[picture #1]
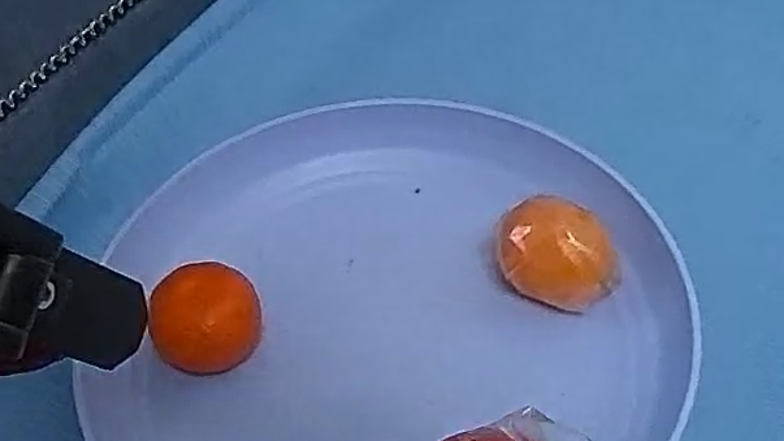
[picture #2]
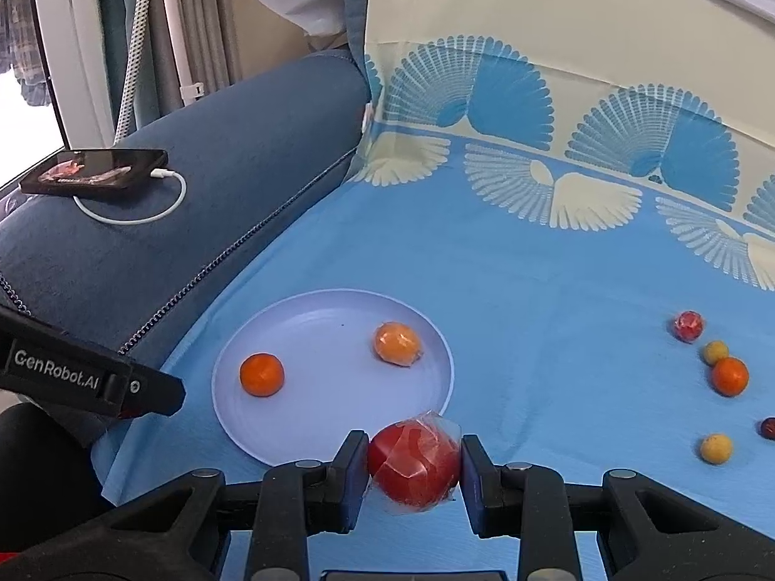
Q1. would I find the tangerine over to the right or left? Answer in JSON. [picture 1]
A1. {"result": "left"}

